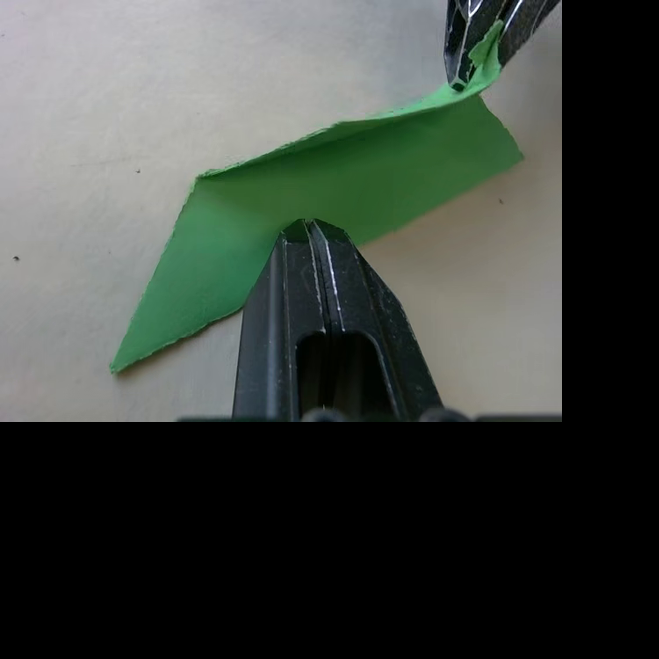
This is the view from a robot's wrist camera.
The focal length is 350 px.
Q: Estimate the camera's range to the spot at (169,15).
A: The distance between the lens and the spot at (169,15) is 139 mm.
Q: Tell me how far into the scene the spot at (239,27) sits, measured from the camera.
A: The camera sees the spot at (239,27) at a depth of 139 mm.
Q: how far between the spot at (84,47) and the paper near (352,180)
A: Measured point to point, the spot at (84,47) and the paper near (352,180) are 110 mm apart.
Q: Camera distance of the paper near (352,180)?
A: In camera coordinates, the paper near (352,180) has a depth of 106 mm.
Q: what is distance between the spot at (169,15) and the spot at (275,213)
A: The direct distance between the spot at (169,15) and the spot at (275,213) works out to 100 mm.
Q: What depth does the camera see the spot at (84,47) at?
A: From where the picture was taken, the spot at (84,47) is about 127 mm away.
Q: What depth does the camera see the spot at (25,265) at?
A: The z-distance from the camera to the spot at (25,265) is 89 mm.
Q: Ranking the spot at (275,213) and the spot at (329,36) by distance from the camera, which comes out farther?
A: Measured from the camera, the farther of the spot at (275,213) and the spot at (329,36) is the spot at (329,36).
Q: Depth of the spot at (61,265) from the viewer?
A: The distance from the camera to the spot at (61,265) is 90 mm.
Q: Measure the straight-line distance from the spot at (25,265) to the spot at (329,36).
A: The segment joining the spot at (25,265) and the spot at (329,36) has a length of 133 mm.
